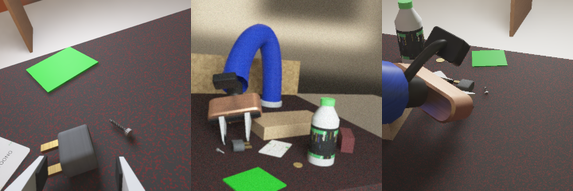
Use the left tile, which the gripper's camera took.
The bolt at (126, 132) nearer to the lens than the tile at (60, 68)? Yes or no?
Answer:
yes
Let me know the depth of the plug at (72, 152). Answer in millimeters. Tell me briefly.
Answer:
The z-distance from the camera to the plug at (72, 152) is 132 mm.
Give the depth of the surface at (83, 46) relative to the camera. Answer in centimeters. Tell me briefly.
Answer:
From where the picture was taken, the surface at (83, 46) is about 29 cm away.
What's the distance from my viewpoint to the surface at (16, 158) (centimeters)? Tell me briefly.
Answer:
The distance between the lens and the surface at (16, 158) is 16 cm.
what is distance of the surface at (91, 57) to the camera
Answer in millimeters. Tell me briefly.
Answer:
The surface at (91, 57) is at a depth of 262 mm.
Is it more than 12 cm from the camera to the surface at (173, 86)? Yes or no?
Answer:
yes
